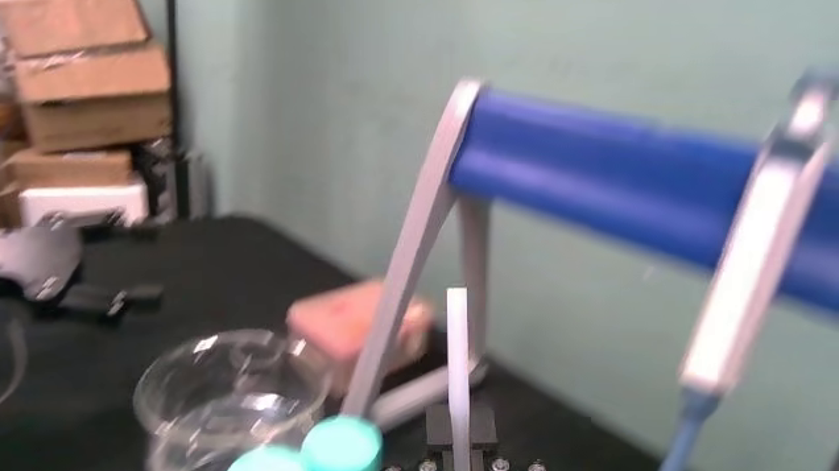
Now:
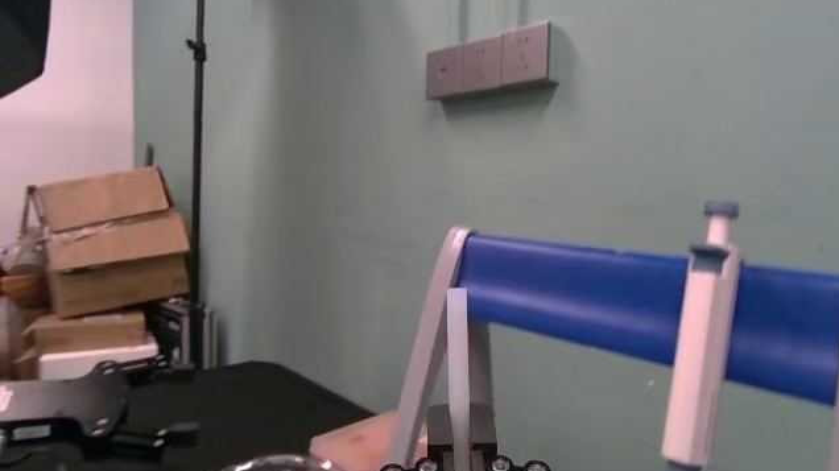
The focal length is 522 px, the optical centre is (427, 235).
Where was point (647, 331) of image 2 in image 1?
[686, 233]
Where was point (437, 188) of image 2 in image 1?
[443, 37]
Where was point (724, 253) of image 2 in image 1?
[811, 149]
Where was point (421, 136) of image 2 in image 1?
out of view
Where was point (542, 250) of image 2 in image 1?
[568, 120]
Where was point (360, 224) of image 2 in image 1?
[356, 73]
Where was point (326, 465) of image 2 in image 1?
[299, 345]
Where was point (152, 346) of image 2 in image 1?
[138, 188]
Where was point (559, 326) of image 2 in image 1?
[577, 214]
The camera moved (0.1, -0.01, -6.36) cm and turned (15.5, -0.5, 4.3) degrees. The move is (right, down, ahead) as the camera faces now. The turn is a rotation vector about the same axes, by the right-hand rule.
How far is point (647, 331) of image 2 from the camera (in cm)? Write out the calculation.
Match in image 1: (686, 233)
Lens distortion: small
With the camera's turn undone = (686, 233) rotated by (-15.5, 0.5, -4.3) degrees = (704, 357)
Shift in x = 704 − 647 = 57 px
Pixels from centre = 704 − 427 = 277 px
Depth = (focal length × move right − pixels from centre × move ahead) / shift = (522 × 0.1 − 277 × (-6.36)) / 57 = (52.2 − (-1761.72)) / 57 = 1813.92 / 57 = 31.8 cm
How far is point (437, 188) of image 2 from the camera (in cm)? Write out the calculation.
Match in image 1: (443, 37)
Lens distortion: small
With the camera's turn undone = (443, 37) rotated by (-15.5, 0.5, -4.3) degrees = (438, 186)
Shift in y = 186 − 188 = -2 px, too small to triangulate
Depth ≈ 100.6 cm
